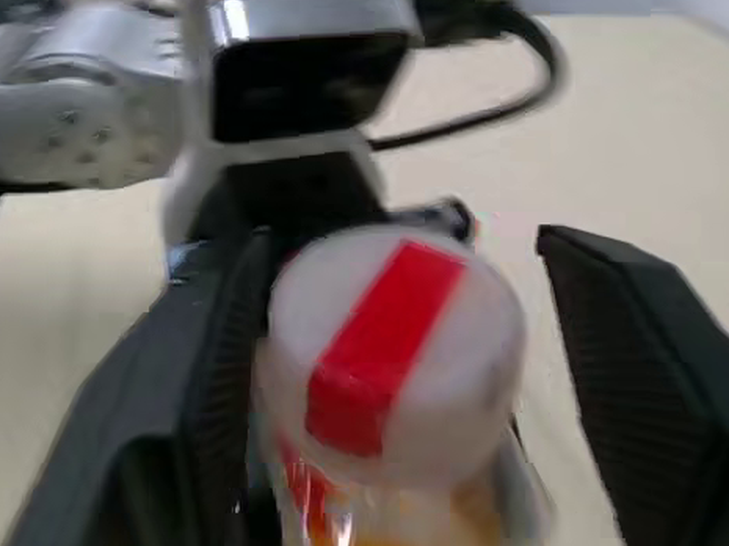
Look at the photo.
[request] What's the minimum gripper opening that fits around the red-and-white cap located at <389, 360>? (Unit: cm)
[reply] Roughly 3.9 centimeters.
